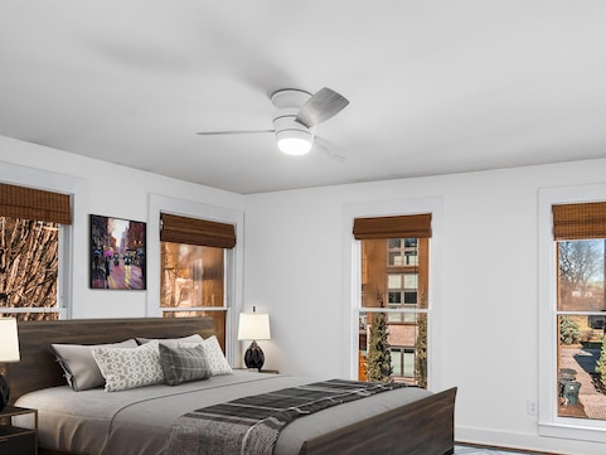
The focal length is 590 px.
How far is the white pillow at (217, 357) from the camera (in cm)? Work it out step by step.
Opposite edges: (205, 339), (223, 374)
Actual size ≈ 34.4 cm
Size in pixels = √((223 - 205)² + (374 - 339)²) = 39 px
Depth = focal length × actual size / size in pixels = 590 × 34.4 / 39 = 520.4 cm
